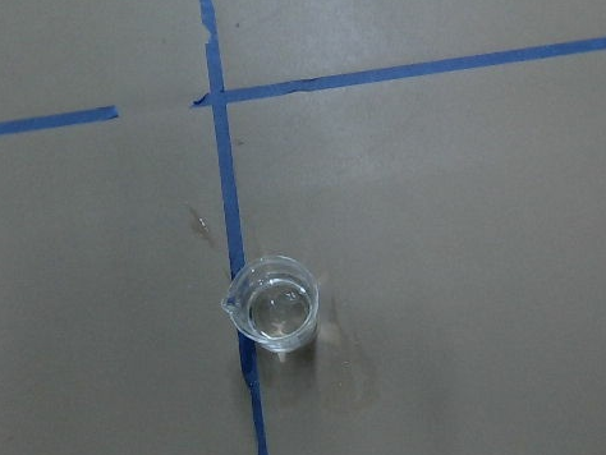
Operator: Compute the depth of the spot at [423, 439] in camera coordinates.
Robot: It's about 35.5 cm away.
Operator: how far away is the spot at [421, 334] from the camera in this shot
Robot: I'd estimate 37.4 cm.
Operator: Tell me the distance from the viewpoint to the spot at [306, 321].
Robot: Around 37.0 cm.
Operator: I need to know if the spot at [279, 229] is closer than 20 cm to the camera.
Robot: no
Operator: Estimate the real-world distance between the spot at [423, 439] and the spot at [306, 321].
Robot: It's about 10.3 cm.
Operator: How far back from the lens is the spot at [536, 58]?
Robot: Looks like 43.0 cm.
